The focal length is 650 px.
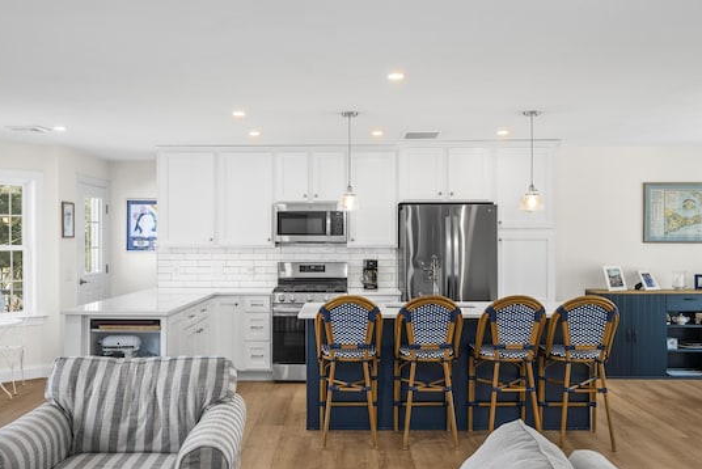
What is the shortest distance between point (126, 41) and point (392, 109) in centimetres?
228

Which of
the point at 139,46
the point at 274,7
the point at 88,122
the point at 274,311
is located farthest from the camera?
the point at 274,311

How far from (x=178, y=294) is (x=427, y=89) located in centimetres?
336

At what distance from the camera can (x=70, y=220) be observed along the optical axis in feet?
22.8

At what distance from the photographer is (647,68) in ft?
12.9

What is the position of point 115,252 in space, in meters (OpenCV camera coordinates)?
(-2.95, 0.22, 8.09)

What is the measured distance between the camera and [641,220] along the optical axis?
23.9ft

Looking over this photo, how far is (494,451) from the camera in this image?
1.77m

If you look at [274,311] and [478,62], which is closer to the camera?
[478,62]

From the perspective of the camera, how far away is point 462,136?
6.43 meters

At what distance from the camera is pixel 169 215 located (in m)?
6.89

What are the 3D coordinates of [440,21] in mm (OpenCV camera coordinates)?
(409, -973, 3029)

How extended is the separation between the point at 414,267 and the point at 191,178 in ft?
8.27

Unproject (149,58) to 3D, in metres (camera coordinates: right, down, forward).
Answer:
(-1.11, -0.97, 3.57)

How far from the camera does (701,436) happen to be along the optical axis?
4.74m

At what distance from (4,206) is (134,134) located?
1692 mm

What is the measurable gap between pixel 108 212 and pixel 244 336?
8.87ft

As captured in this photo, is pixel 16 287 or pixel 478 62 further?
pixel 16 287

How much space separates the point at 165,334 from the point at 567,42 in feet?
11.0

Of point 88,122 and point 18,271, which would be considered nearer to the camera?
point 88,122

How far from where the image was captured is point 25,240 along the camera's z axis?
6.66m

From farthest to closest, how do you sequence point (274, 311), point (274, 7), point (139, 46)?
point (274, 311) > point (139, 46) > point (274, 7)

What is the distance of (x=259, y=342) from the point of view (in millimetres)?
6600
